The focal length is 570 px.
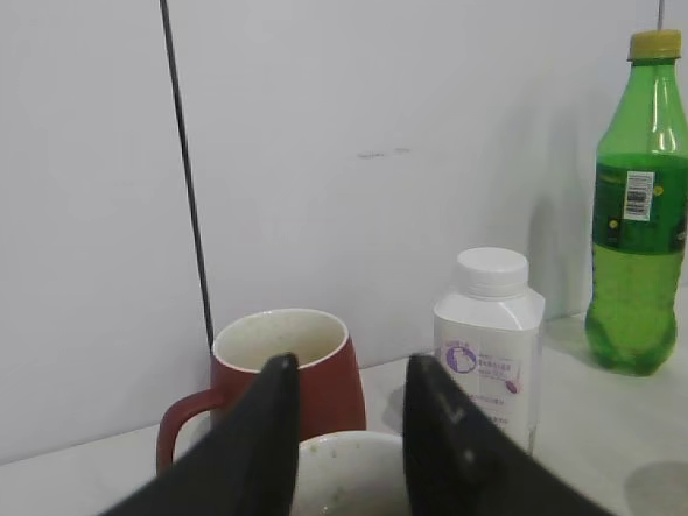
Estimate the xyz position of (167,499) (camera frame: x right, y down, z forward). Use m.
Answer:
(-0.020, 0.028, 0.067)

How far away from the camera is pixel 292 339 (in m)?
0.363

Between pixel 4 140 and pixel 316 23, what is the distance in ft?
0.654

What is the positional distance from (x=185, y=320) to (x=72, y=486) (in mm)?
117

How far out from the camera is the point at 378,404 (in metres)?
0.399

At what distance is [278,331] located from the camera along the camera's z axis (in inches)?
14.30

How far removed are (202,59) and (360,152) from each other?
0.405 feet

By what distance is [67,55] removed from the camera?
1.058 ft

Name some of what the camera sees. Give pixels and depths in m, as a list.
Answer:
- red mug (330,393): 0.308 m
- white bottle (488,339): 0.307 m
- green bottle (640,204): 0.385 m

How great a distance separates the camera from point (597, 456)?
336 mm

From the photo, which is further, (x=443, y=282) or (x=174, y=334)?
(x=443, y=282)

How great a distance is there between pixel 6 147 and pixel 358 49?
0.224 meters

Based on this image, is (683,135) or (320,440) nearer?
(320,440)

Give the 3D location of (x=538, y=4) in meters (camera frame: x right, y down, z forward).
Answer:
(0.144, -0.189, 0.426)

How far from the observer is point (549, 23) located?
43.5 centimetres

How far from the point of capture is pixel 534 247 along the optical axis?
19.21 inches

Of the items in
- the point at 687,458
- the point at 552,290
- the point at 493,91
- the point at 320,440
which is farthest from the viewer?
the point at 552,290

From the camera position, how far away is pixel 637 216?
38.8cm
